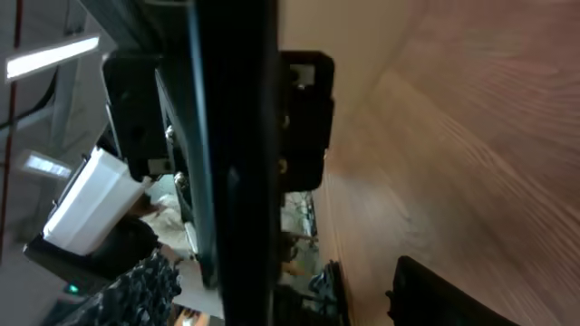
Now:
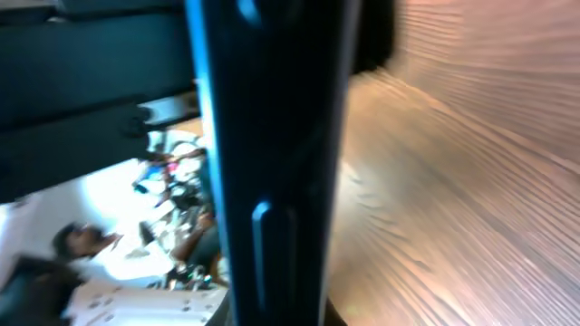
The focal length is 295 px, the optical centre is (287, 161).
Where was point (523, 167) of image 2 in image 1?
out of view
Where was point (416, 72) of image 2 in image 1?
[490, 131]
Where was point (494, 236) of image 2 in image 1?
[541, 308]
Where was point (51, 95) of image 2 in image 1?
moved
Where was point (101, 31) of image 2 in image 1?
moved
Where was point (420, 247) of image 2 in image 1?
hidden
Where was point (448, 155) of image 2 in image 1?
[507, 218]
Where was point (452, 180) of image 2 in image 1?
[507, 243]
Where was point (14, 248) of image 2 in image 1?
[128, 208]
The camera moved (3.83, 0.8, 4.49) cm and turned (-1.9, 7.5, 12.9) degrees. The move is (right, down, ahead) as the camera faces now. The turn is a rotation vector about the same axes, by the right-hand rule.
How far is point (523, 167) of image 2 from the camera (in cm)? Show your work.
Match in image 1: out of view, so can't triangulate
Estimated depth ≈ 26.2 cm
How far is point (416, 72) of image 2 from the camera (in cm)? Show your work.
Match in image 1: (490, 131)
Lens distortion: small
With the camera's turn undone = (490, 131) rotated by (1.9, -7.5, -12.9) degrees = (427, 86)
Disparity in y = 86 - 72 = 14 px
Pixels from centre = 86 - 161 = -75 px
Depth = (focal length × move down - pixels from centre × move ahead) / disparity = (295 × 0.8 - (-75) × 4.49) / 14 = (236 - (-336.75)) / 14 = 572.75 / 14 = 40.9 cm
